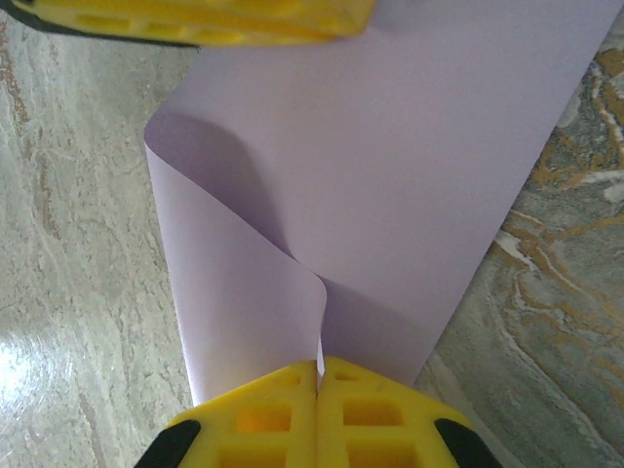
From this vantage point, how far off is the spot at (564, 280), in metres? 0.077 metres
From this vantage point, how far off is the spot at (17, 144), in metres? 0.160 metres
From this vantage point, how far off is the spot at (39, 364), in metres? 0.145 metres
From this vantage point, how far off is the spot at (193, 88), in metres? 0.116 metres
